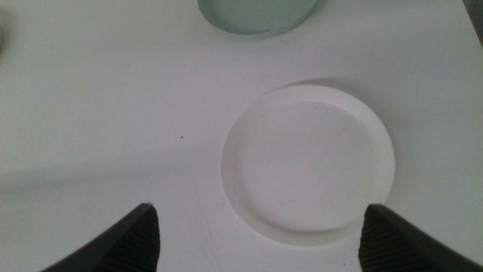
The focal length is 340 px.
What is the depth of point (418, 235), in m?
0.092
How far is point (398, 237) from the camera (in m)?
0.093
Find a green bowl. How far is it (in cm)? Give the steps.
Position in the image: (256, 14)
Edge pixels: (204, 18), (306, 18)
Apparent size = 306 − 204 = 102 px
Real size ≈ 14.5 cm
Distance = focal length × real size ÷ apparent size = 340 × 14.5 ÷ 102 = 48.3 cm
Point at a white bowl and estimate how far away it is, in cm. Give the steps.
Position in the image: (309, 160)
Edge pixels: (250, 227), (363, 103)
Apparent size = √((363 − 250)² + (227 − 103)²) = 168 px
Real size ≈ 19.1 cm
Distance = focal length × real size ÷ apparent size = 340 × 19.1 ÷ 168 = 38.7 cm
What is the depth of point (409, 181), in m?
0.363
